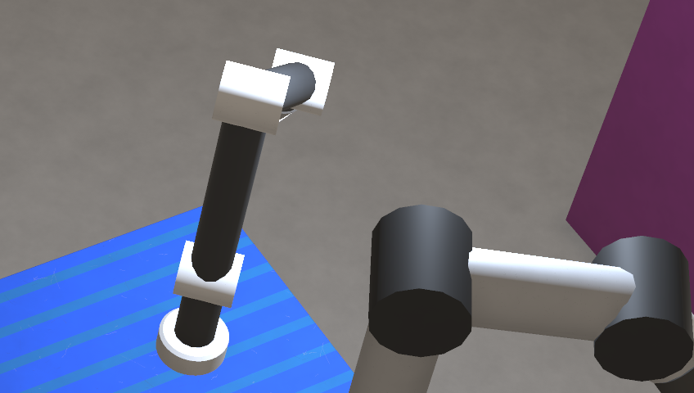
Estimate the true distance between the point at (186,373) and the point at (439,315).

The distance is about 2 ft.

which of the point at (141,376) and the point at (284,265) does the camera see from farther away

The point at (284,265) is the farther one.

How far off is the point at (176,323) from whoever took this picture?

I'd estimate 10 ft.

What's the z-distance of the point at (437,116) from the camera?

About 15 ft from the camera.

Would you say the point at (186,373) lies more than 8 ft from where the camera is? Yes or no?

Yes.

